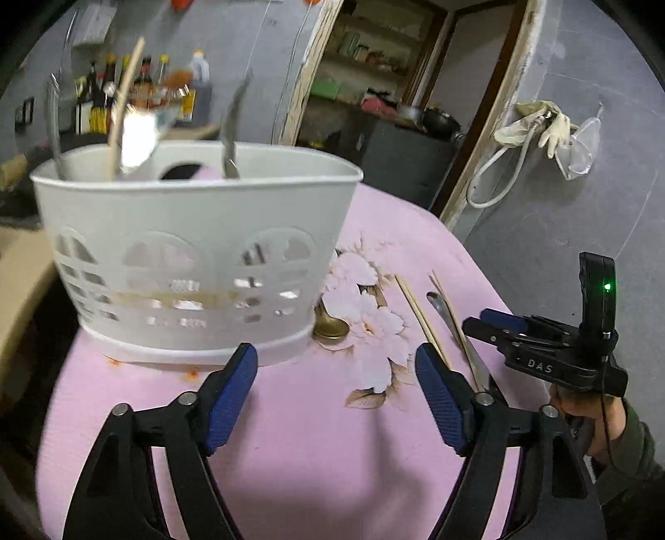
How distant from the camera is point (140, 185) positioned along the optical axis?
0.220 ft

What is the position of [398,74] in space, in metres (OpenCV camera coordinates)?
(0.525, -1.658, 1.517)

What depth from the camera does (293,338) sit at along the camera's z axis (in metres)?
0.167

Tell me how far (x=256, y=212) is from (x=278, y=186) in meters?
0.013

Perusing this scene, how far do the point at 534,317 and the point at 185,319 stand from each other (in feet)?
1.066

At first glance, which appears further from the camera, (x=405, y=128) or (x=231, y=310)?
(x=405, y=128)

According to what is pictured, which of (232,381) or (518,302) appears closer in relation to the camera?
(232,381)

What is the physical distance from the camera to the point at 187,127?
551 millimetres

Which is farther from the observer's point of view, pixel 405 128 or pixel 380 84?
pixel 380 84

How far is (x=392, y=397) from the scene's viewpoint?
0.572 feet

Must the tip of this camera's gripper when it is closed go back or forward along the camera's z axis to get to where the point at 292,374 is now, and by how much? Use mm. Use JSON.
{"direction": "forward", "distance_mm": 36}

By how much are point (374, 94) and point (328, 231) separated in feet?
6.701

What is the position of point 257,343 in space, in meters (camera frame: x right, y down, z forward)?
(-0.048, 0.040, 0.152)

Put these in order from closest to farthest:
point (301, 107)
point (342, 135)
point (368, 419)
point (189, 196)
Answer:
point (189, 196) < point (368, 419) < point (301, 107) < point (342, 135)

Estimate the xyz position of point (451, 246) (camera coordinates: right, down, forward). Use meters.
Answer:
(0.207, -0.060, 0.411)

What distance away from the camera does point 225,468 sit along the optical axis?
105 millimetres

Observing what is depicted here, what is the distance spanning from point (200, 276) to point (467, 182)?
105.0cm

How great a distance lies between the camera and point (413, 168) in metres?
1.194

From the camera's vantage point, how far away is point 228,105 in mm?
609

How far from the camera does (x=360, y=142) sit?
116.0 cm

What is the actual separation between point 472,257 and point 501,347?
0.935 metres

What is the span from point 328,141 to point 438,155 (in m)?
0.806

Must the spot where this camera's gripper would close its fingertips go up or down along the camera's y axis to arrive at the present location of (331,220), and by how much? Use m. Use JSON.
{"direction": "up", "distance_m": 0.063}

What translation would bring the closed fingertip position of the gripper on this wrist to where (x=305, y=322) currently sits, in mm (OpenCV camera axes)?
(-19, -7, 39)

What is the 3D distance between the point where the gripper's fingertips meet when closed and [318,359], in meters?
0.058

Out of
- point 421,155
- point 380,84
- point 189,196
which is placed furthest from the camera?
point 380,84

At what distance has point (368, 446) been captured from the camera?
0.460 ft
